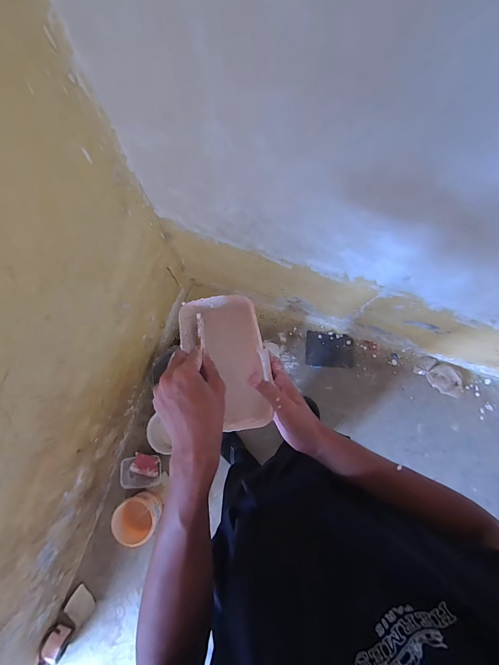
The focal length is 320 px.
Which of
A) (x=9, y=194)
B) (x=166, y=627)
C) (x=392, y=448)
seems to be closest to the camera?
(x=166, y=627)

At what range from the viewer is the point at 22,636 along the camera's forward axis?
3.451 feet

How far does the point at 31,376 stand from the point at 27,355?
0.059 meters

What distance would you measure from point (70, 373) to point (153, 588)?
65.1 cm

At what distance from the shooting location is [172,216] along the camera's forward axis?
101.2 centimetres

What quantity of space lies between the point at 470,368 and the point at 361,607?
146.8 cm

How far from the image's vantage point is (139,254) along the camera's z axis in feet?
3.304

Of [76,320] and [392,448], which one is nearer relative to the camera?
[76,320]

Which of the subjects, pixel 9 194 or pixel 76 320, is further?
pixel 76 320

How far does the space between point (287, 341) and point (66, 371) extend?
996mm

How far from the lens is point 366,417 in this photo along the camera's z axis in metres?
1.495

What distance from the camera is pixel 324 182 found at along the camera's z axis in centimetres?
70.2

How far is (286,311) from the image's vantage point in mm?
1512

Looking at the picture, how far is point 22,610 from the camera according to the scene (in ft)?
3.301

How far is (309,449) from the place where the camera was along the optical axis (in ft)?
1.420

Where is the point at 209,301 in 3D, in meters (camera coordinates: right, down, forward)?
(-0.058, -0.046, 0.467)

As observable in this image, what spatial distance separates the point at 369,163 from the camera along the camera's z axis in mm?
624

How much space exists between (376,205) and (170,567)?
0.712 meters

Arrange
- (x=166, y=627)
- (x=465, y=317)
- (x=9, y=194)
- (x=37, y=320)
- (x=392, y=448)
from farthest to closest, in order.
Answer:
(x=392, y=448) → (x=465, y=317) → (x=37, y=320) → (x=9, y=194) → (x=166, y=627)

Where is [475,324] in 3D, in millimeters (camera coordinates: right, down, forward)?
(730, -25, 1037)

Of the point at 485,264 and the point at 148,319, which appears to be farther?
the point at 148,319

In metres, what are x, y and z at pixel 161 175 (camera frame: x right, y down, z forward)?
(-0.223, -0.397, 0.810)

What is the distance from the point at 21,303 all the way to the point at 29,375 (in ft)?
0.571
